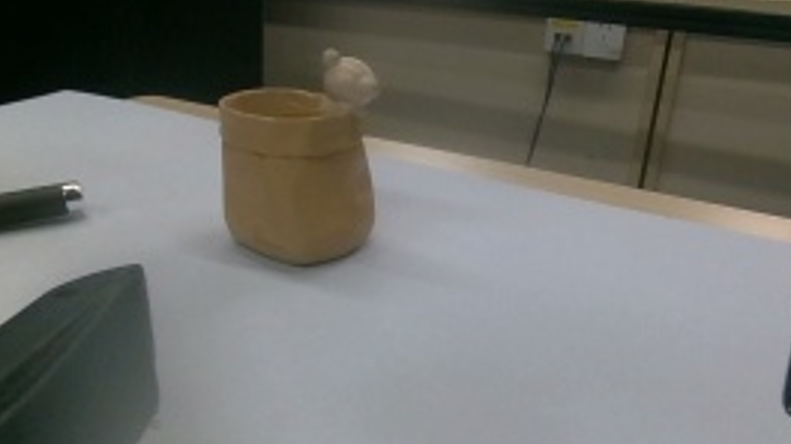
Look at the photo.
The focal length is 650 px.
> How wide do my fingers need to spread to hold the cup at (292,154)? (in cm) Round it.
roughly 8cm
